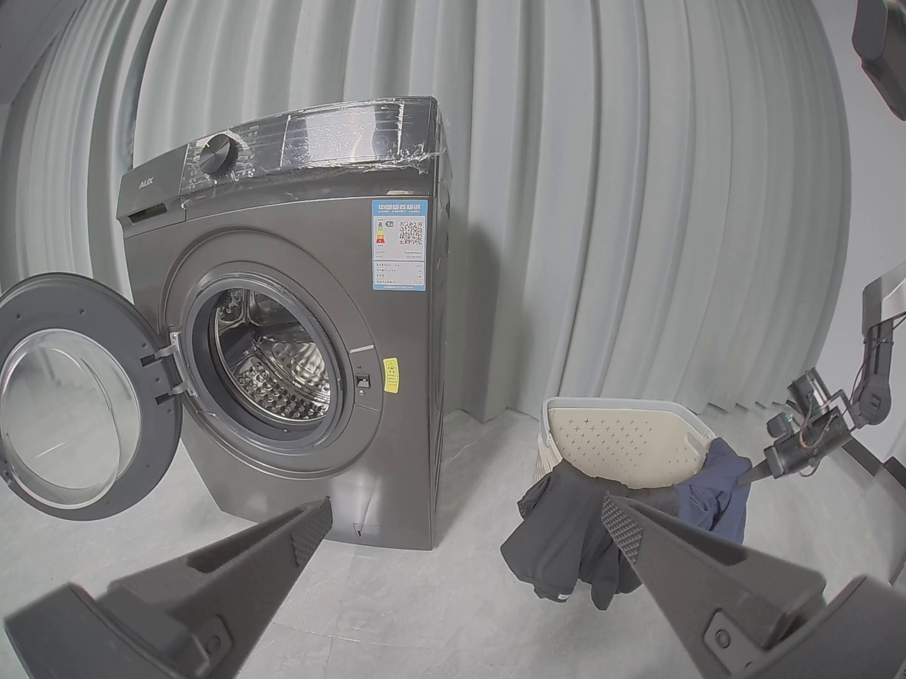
> hey which is further back, the washer at (294, 377) or the yellow sticker at (391, 374)
washer
> How far away does the blue-and-white label at (401, 244) sit from the point where this was shot (meters)? A rough figure will do. Digits only.
0.34
> How long do you think the blue-and-white label at (401, 244) is (meters)? A rough figure will do. Digits only.
0.11
